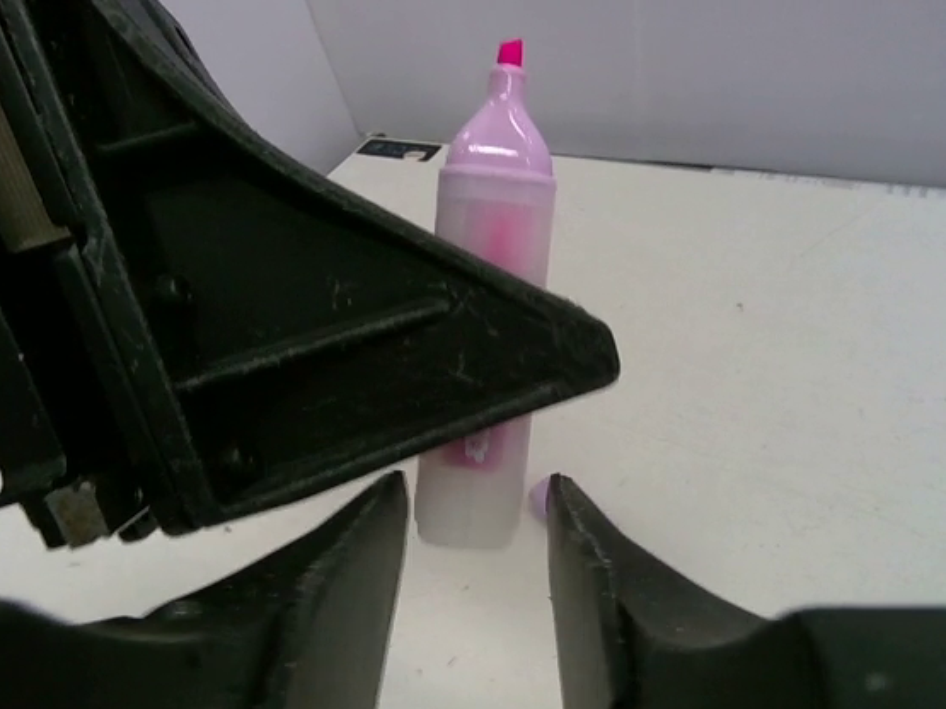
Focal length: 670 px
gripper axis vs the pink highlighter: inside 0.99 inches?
No.
